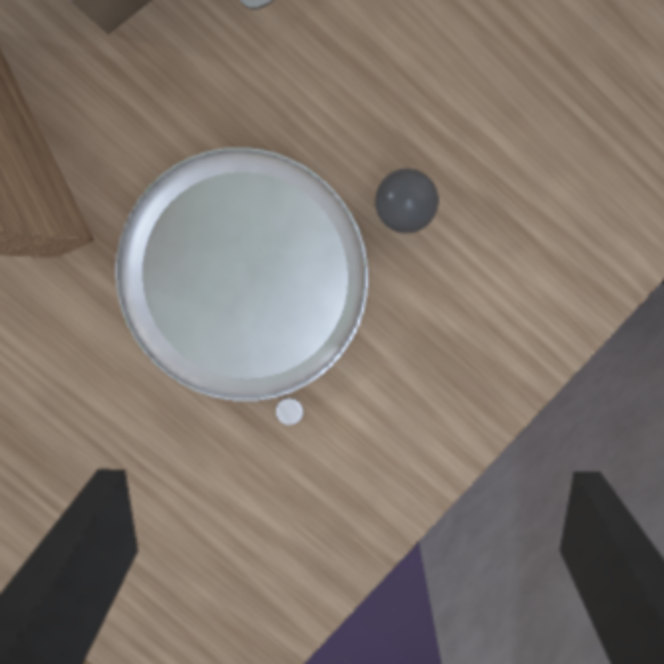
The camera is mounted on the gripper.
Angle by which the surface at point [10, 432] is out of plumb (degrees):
90
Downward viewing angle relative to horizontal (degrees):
83
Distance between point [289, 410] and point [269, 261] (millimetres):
100
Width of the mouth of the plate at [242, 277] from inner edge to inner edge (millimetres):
158
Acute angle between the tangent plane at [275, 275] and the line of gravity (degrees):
90
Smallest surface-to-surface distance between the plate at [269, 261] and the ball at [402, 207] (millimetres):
15
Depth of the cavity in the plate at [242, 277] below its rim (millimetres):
10
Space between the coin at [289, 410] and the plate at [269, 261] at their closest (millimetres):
9
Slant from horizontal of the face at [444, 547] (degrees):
90
